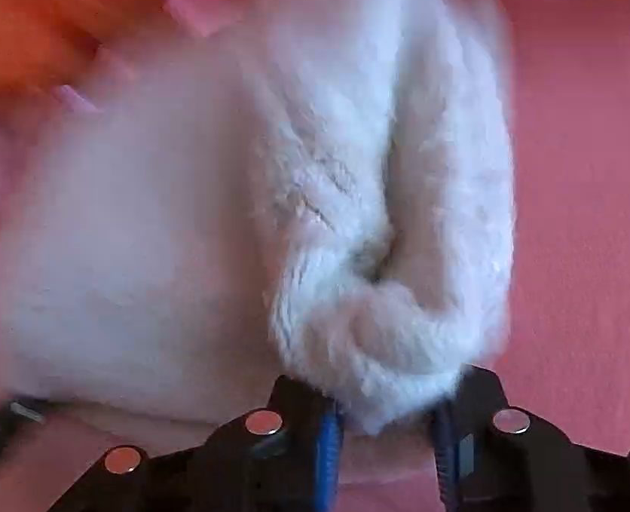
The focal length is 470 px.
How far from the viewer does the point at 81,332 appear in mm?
158

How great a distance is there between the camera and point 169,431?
149 mm

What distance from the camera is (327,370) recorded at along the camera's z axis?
90 millimetres

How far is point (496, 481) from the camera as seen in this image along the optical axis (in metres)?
0.066

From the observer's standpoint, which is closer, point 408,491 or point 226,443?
point 226,443

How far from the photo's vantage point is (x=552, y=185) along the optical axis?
0.134 m

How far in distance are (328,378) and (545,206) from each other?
0.294ft

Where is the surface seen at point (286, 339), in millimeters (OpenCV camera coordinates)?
(-6, 17, 96)

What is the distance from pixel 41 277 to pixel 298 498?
0.146 m

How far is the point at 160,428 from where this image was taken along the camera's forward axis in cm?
15.1

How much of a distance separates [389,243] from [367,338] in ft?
0.082

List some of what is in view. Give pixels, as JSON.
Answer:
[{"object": "white garment", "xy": [387, 201]}]

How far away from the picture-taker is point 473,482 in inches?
2.65

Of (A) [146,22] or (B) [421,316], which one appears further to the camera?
(A) [146,22]

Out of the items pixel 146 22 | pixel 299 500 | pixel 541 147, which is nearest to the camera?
pixel 299 500

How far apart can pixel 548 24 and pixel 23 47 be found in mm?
544

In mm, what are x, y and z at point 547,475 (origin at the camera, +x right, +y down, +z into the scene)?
(34, 35, 59)

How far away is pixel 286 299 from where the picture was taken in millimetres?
97
